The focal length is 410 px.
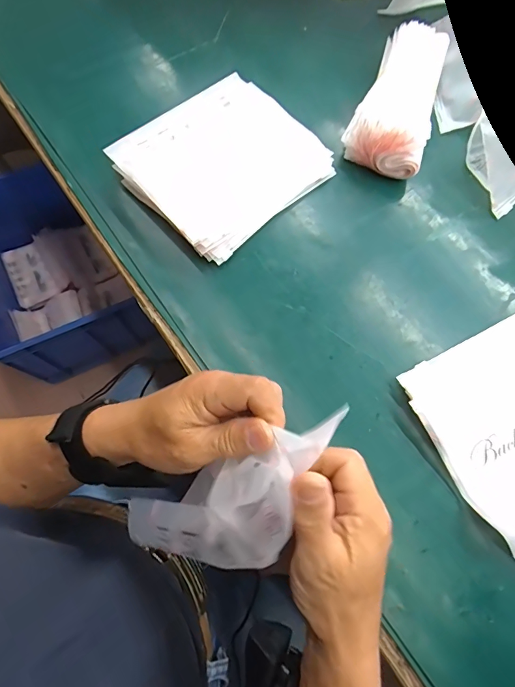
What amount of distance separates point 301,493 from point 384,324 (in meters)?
0.231

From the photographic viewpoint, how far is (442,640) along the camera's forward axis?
0.327 m

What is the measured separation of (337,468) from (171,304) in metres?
0.236

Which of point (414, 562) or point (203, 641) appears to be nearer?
point (414, 562)

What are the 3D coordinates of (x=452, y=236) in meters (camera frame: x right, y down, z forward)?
(0.216, -0.118, 0.451)

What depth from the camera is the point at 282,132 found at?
0.476 metres

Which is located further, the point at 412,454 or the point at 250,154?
the point at 250,154

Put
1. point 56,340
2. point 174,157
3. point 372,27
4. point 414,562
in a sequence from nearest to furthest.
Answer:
point 414,562
point 174,157
point 372,27
point 56,340

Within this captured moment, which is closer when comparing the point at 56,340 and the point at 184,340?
the point at 184,340

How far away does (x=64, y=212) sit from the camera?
1.155 meters

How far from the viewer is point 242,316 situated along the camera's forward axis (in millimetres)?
413

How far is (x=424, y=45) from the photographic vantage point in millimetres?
497

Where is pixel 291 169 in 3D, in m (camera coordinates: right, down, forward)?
(0.040, -0.201, 0.469)

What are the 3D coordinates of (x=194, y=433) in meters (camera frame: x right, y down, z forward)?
(-0.042, 0.061, 0.273)

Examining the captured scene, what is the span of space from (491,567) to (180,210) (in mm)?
435

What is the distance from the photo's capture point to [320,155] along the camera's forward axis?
46.9 centimetres

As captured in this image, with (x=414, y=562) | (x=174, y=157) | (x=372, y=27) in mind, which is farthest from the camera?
(x=372, y=27)

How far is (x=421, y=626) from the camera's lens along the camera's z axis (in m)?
0.327

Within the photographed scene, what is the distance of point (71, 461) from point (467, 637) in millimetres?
343

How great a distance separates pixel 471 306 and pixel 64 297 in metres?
1.055

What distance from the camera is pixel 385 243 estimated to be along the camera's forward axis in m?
0.446

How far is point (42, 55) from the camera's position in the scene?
625 mm

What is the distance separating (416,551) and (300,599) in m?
0.148
